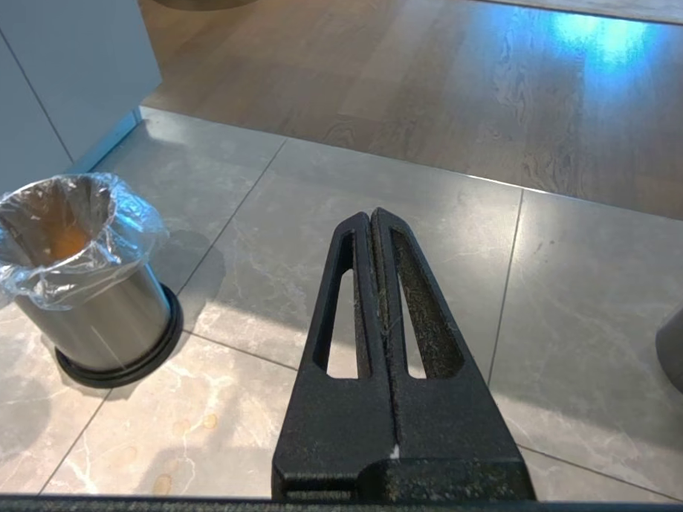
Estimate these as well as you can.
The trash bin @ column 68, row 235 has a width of 23.4 cm.
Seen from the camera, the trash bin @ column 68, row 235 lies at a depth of 76.3 cm.
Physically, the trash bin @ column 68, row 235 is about 35.3 cm in length.
